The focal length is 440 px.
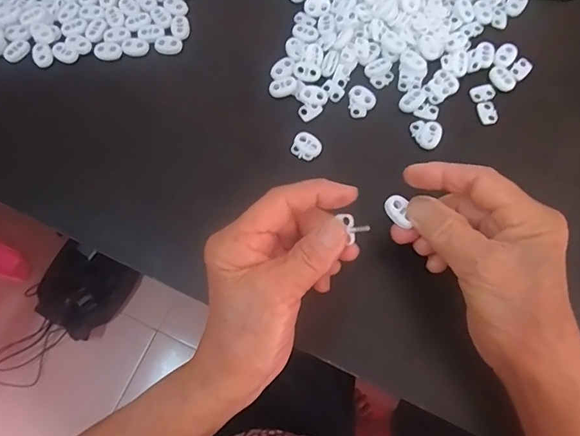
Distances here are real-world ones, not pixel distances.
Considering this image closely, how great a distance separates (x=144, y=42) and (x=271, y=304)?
0.866 ft

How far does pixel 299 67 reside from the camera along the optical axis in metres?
0.36

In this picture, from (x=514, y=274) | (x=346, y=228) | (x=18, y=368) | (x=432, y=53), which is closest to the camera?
(x=514, y=274)

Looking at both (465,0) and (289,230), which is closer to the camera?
(289,230)

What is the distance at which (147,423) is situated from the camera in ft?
0.84

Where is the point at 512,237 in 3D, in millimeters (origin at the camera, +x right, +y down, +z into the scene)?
(118, 11, 237)

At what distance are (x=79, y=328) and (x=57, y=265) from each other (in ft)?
0.57

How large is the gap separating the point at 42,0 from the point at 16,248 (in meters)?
0.83

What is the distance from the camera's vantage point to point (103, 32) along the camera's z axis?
37.5 centimetres

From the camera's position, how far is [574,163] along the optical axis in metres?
0.34

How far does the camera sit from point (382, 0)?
359mm

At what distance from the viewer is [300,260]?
24.6 cm

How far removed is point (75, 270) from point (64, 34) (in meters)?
0.77

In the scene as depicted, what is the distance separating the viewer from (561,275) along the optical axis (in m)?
0.23

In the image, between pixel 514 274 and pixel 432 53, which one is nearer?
pixel 514 274

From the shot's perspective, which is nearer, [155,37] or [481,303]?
[481,303]

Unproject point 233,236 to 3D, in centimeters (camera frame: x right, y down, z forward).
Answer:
(-3.0, 1.0, 24.0)

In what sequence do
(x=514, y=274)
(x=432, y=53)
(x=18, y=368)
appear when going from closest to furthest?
(x=514, y=274)
(x=432, y=53)
(x=18, y=368)

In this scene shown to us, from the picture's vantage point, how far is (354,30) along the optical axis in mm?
362

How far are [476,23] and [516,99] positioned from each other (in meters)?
0.08

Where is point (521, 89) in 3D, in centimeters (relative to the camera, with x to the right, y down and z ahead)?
(18.5, -10.2, 35.3)

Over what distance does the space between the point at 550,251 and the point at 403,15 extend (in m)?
0.23

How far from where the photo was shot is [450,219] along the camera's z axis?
0.830ft
